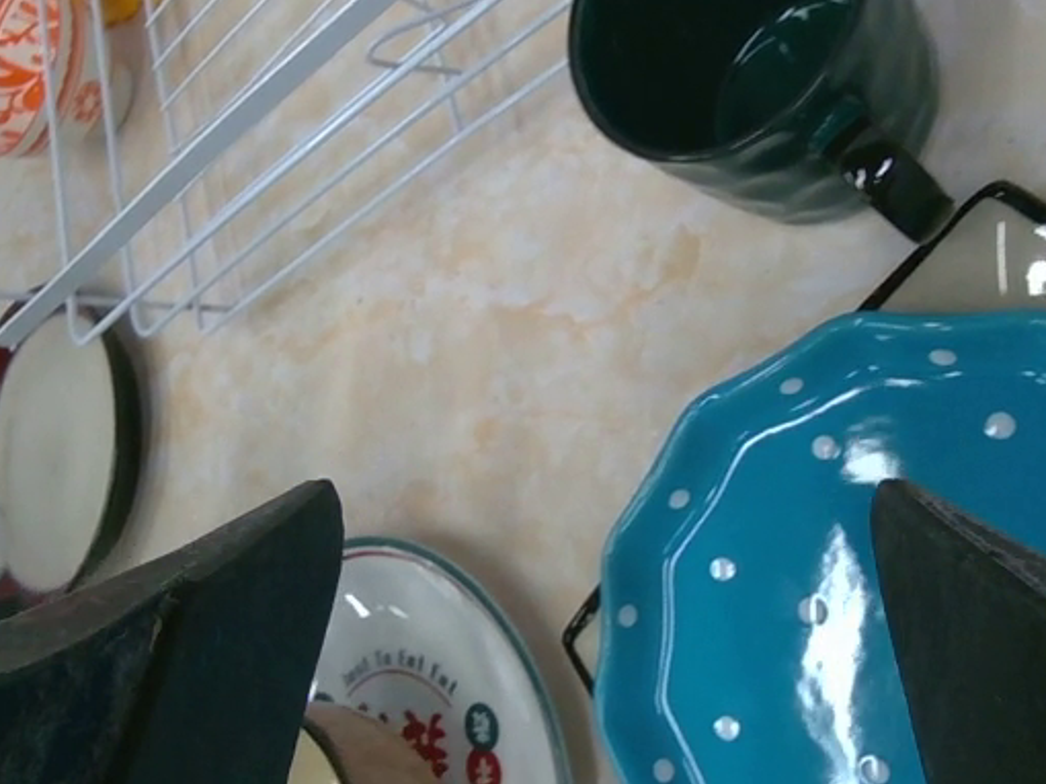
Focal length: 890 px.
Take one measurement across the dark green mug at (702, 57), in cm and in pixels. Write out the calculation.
Actual span ~ 10.5 cm
Edge pixels: (569, 57), (934, 57)
Span in pixels = 934 - 569 = 365 px
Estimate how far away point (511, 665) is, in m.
0.325
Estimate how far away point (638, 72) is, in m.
0.272
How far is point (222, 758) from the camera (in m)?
0.103
